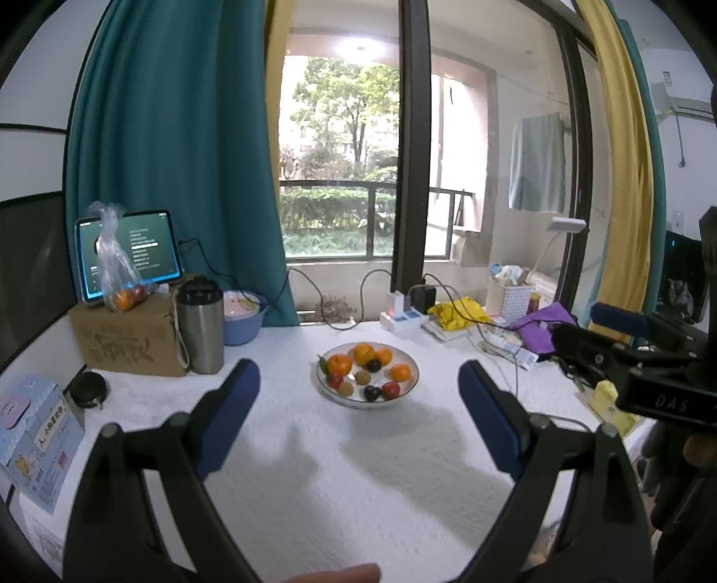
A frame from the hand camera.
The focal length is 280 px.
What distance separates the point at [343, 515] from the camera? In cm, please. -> approximately 22.9 cm
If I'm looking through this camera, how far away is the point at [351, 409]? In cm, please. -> approximately 40.4 cm
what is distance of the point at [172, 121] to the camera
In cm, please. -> approximately 42.2 cm
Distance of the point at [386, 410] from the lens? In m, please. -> approximately 0.403 m
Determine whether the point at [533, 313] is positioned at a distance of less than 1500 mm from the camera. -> yes
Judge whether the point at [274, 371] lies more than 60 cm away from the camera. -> no
